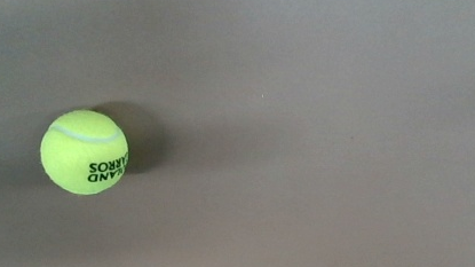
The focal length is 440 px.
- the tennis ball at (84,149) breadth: 6.6 centimetres.
